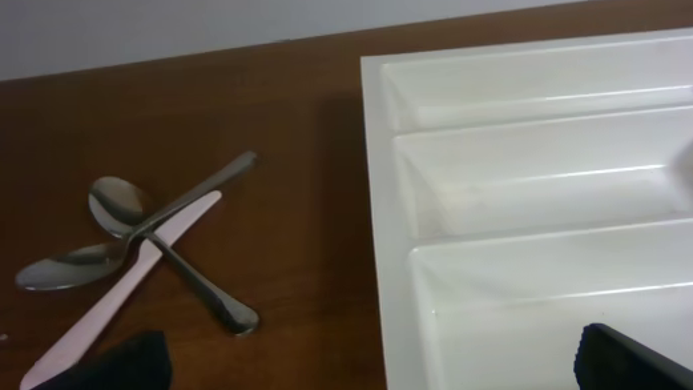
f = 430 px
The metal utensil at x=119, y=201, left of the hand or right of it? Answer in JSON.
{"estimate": "left"}
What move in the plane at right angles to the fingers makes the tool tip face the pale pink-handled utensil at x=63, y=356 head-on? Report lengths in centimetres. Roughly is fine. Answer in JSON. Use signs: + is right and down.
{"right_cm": -18, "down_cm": 12}
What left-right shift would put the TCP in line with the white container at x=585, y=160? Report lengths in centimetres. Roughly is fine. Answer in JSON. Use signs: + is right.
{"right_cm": 15}
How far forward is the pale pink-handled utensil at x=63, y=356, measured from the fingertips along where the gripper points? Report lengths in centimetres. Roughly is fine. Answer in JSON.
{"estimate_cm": 11}
